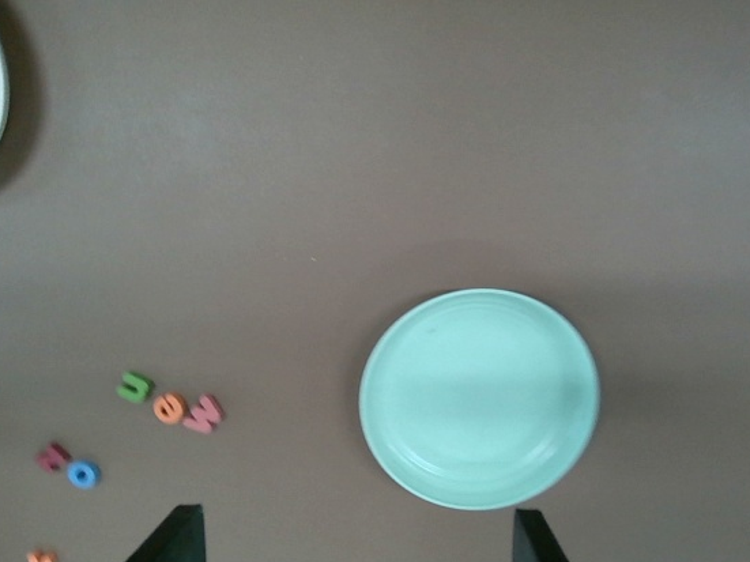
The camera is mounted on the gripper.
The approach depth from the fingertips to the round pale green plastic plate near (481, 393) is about 0.29m.
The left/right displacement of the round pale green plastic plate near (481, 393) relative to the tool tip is 0.09m right.
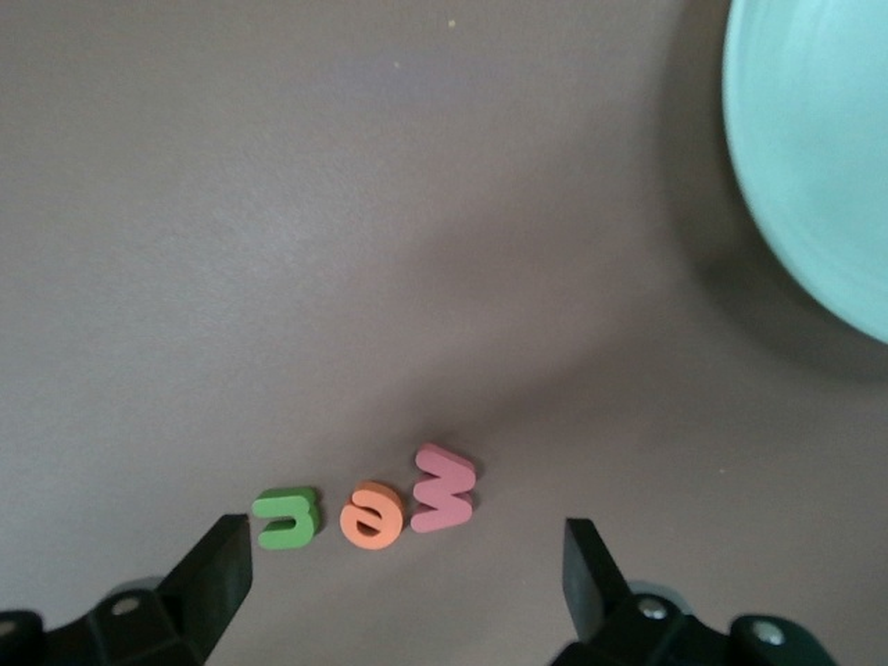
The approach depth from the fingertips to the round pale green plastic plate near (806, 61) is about 0.03m.
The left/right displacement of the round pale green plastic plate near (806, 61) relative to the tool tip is 0.13m right.
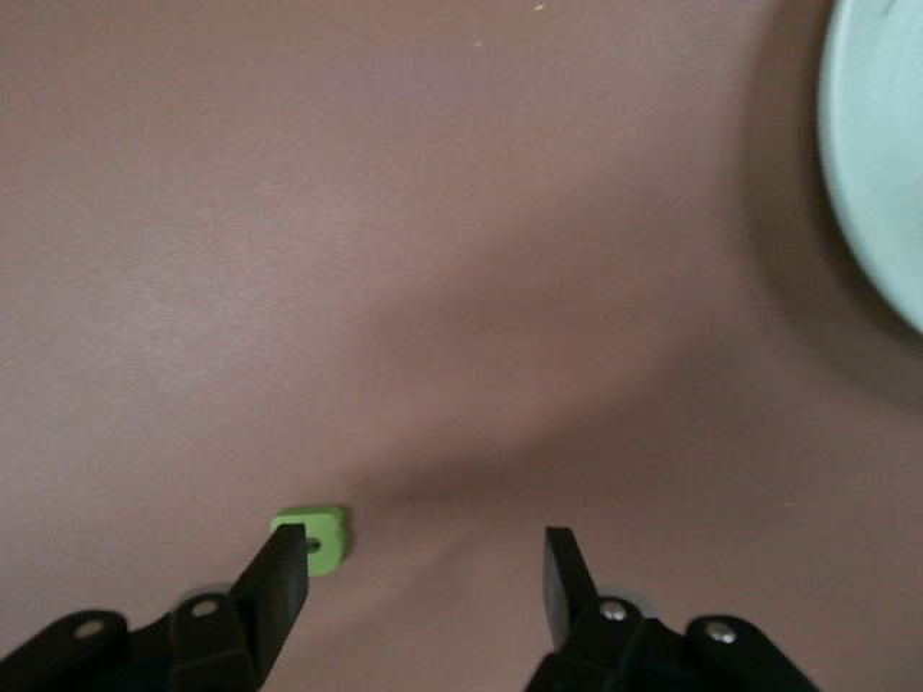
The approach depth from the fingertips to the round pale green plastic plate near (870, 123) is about 0.04m.
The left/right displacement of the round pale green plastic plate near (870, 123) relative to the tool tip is 0.15m right.
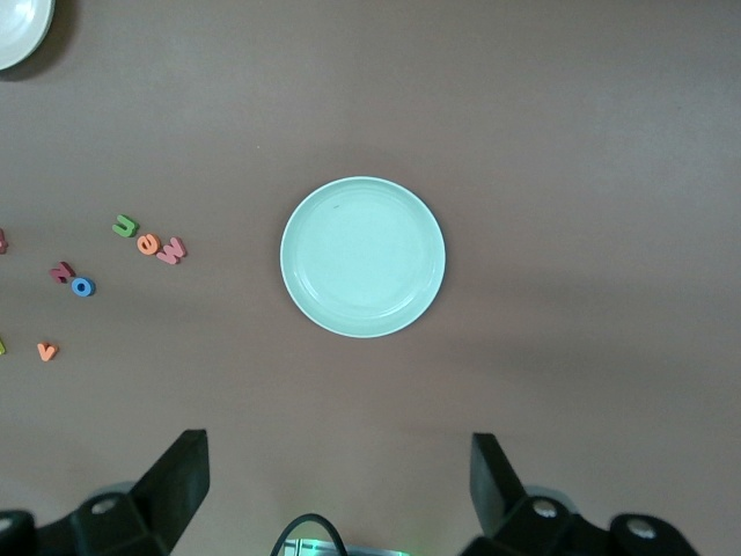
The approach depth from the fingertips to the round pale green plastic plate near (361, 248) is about 0.40m.
